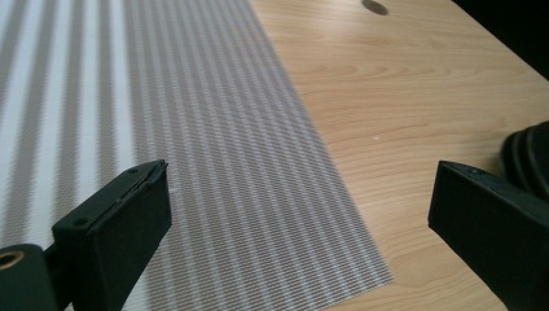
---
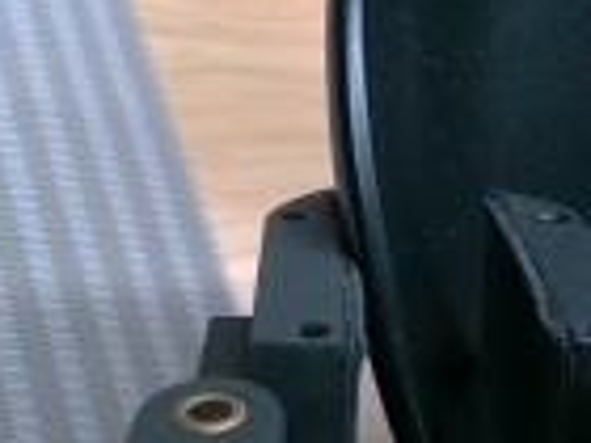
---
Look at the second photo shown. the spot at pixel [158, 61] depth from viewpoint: 277 mm
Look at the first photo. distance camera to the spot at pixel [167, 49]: 270 mm
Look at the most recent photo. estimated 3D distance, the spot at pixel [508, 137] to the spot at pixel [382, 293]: 77 mm
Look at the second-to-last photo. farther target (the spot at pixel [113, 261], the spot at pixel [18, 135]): the spot at pixel [18, 135]
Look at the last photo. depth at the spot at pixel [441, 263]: 123 mm
